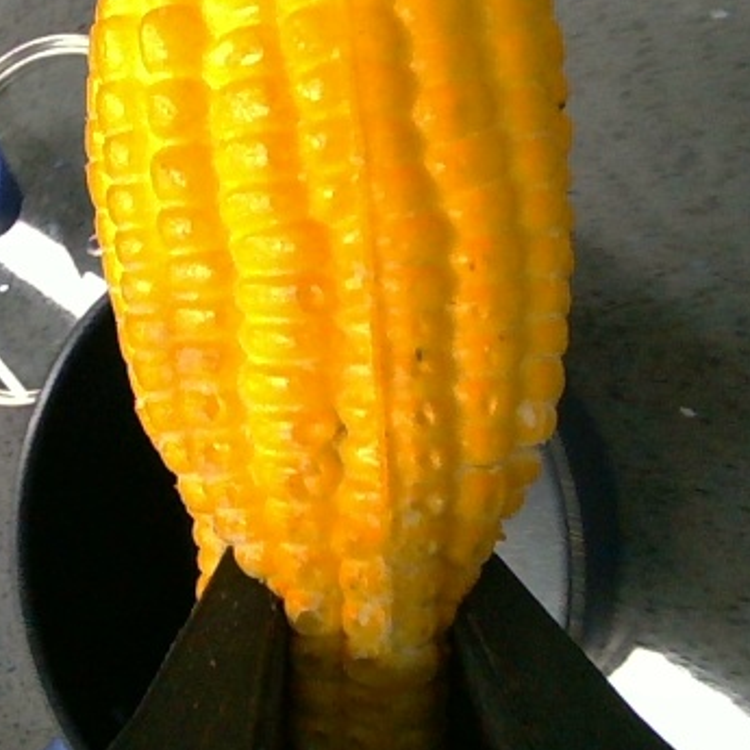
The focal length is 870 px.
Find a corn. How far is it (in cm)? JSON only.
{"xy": [329, 129], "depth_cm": 7.3}
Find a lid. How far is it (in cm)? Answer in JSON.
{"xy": [5, 275], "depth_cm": 40.4}
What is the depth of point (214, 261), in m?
0.079
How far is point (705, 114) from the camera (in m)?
0.252
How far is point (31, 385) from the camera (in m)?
0.384
